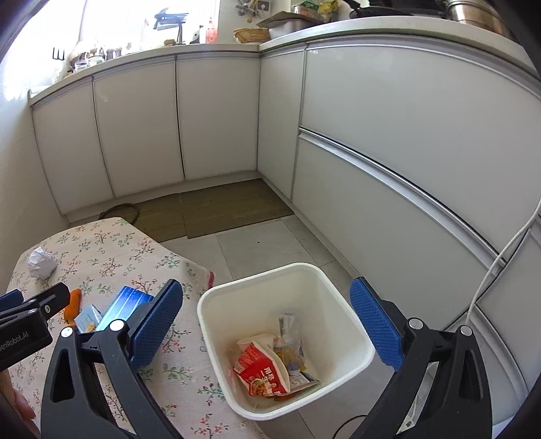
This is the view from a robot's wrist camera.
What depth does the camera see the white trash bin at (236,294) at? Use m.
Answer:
0.339 m
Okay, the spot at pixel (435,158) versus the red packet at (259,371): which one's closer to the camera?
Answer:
the spot at pixel (435,158)
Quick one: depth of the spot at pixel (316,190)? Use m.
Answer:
0.683 m
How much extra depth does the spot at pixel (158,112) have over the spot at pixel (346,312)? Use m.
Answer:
0.454 m
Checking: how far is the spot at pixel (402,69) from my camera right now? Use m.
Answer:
0.270 m
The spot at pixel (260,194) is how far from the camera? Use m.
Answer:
1.094 m
